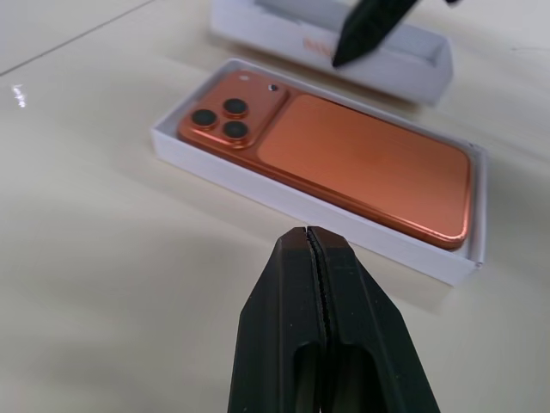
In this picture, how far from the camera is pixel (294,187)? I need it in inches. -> 6.6 in
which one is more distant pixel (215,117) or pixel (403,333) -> pixel (215,117)
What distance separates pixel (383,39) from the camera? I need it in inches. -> 7.9 in
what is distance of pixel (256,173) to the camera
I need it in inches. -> 6.7 in
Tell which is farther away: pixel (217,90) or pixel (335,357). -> pixel (217,90)
